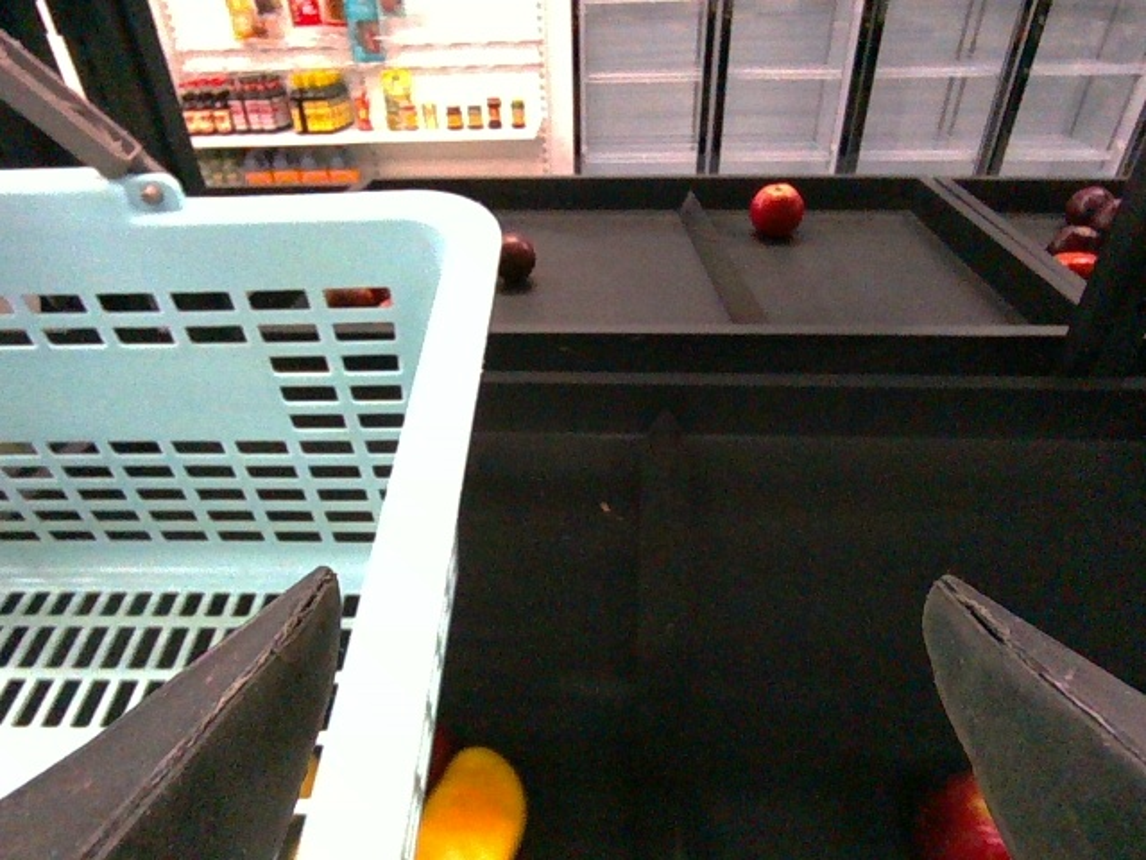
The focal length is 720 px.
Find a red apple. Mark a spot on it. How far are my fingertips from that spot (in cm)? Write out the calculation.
Where the fingertips would meet: pixel (629, 598), depth: about 10.0 cm
Red apple: pixel (776, 208), depth: about 127.9 cm
Forward = object depth - fingertip depth = 127.9 - 10.0 = 117.9 cm
Right of the fingertips: about 35.7 cm
Down from the fingertips: about -43.6 cm
Straight-line distance = sqrt(forward^2 + right^2 + down^2) = sqrt(117.9^2 + 35.7^2 + (-43.6)^2) = 130.7 cm
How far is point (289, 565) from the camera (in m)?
0.381
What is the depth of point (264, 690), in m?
0.079
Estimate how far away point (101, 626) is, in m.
0.366
